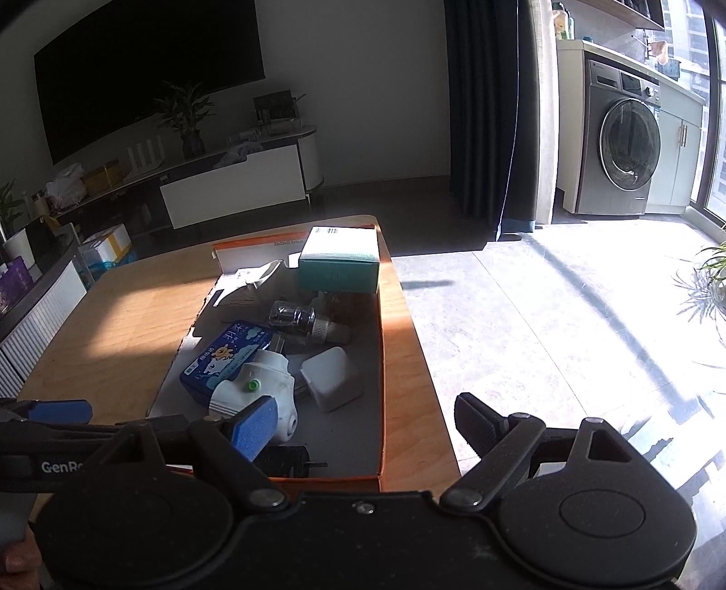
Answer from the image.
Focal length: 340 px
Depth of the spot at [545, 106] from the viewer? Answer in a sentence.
In this image, the depth of the spot at [545, 106] is roughly 100 centimeters.
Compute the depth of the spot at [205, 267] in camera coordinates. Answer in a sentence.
Looking through the camera, the spot at [205, 267] is about 50 centimeters away.
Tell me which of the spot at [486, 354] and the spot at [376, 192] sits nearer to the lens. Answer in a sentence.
Of the spot at [486, 354] and the spot at [376, 192], the shallower in depth is the spot at [486, 354].
